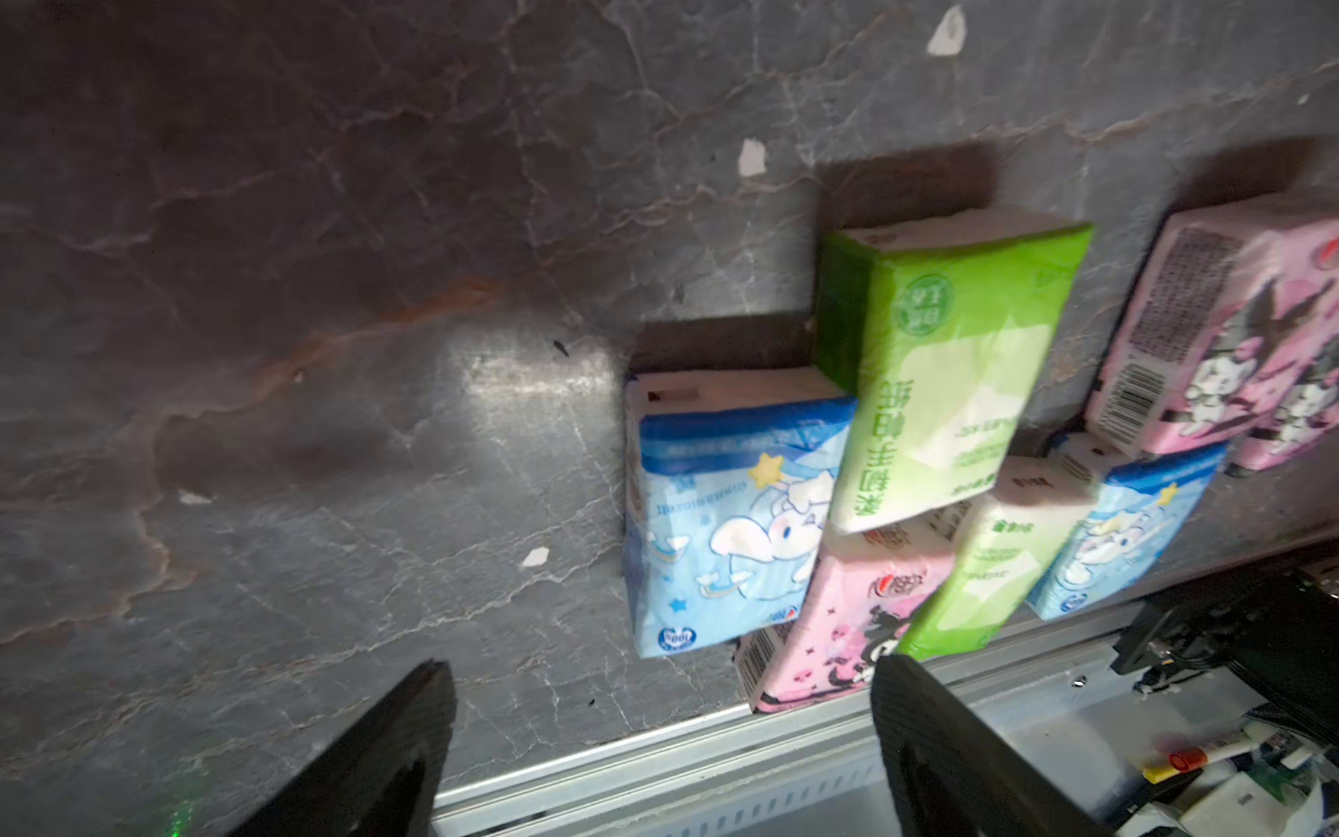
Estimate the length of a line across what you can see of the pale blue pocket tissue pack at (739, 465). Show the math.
Real span: about 7.3 cm
Edge pixels: (739, 635), (740, 371)
Span in pixels = sqrt((740 - 739)^2 + (635 - 371)^2) = 264 px
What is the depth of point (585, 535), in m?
0.14
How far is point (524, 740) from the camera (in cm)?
18.7
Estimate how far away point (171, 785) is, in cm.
14.9
